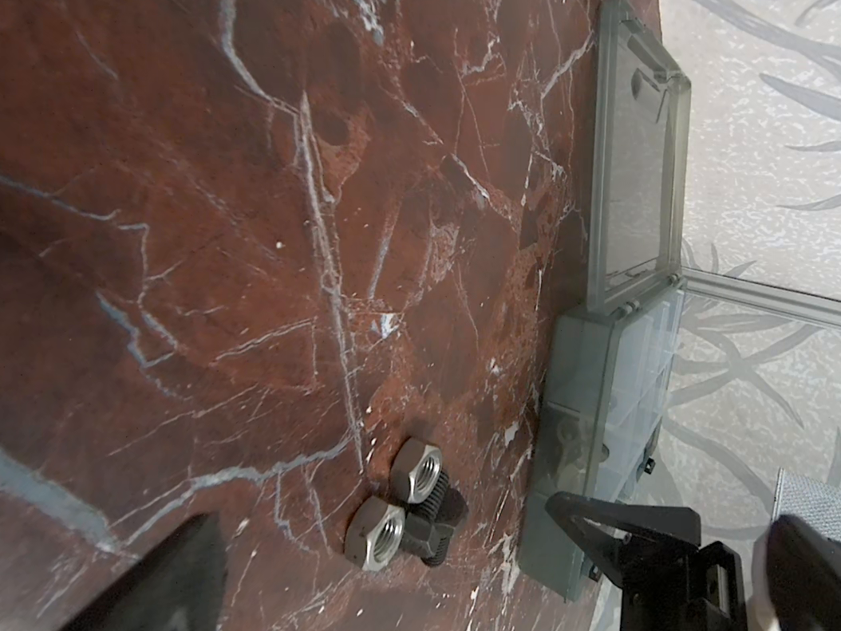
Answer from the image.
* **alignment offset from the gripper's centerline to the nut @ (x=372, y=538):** 50 millimetres left, then 111 millimetres down.
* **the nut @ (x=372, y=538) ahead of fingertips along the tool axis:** 83 millimetres.
